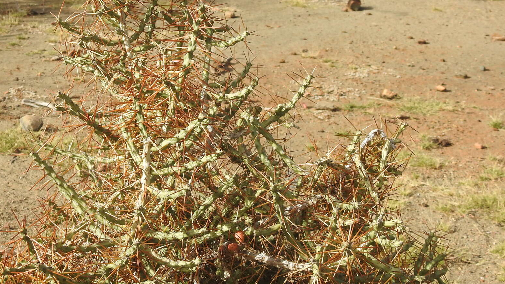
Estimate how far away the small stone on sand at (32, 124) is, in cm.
477.1
